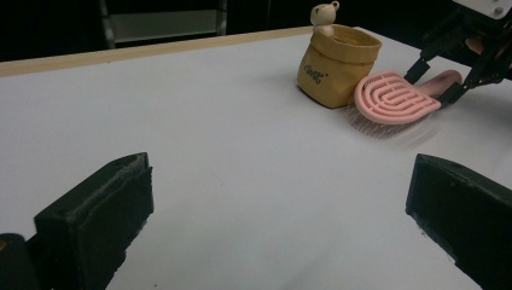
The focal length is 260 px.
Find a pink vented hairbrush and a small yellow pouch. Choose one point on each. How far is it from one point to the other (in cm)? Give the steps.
Pink vented hairbrush: at (391, 96), depth ≈ 29.4 cm
Small yellow pouch: at (335, 67), depth ≈ 28.6 cm
Gap in the image plane ≈ 7.3 cm
Depth gap = 29.4 - 28.6 = 0.8 cm
Distance = sqrt(gap in the image plane^2 + depth gap^2) = sqrt(7.3^2 + 0.8^2) = 7.3 cm
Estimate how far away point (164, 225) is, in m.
0.17
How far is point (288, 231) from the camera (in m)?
0.18
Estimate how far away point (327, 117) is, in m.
0.30
